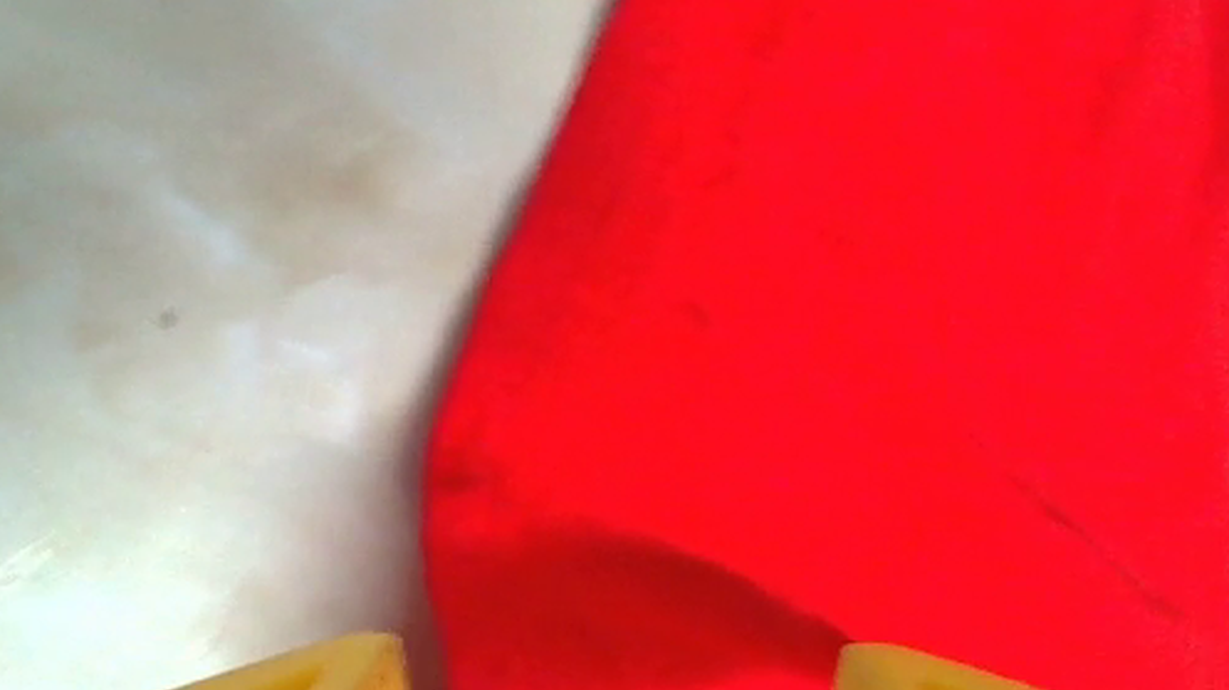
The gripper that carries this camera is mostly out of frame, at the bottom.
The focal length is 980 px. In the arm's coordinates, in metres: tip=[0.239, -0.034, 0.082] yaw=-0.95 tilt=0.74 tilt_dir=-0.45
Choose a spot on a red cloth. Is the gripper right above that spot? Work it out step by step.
Red cloth: pixel (953, 300)
Going straight down, the gripper lands at: (331, 509)
Offset right in the picture ≈ 0.148 m
Offset up in the picture ≈ 0.025 m
Picture right, in the arm's axes = (cos(yaw), sin(yaw)) = (cos(-0.95), sin(-0.95)) = (0.582, -0.813)
Picture up, in the arm's axes = (-sin(yaw), cos(yaw)) = (0.813, 0.582)
Move = offset right × picture right + offset up × picture up = 0.148 × (0.582, -0.813) + 0.025 × (0.813, 0.582) = (0.106, -0.106) m
Goal = tip + move = (0.239, -0.034) + (0.106, -0.106) = (0.345, -0.140) m
Distance to move = √(0.106² + (-0.106)²) = 0.150 m
Lined up (within 0.02 m)? 0.150 ≥ 0.02, so no
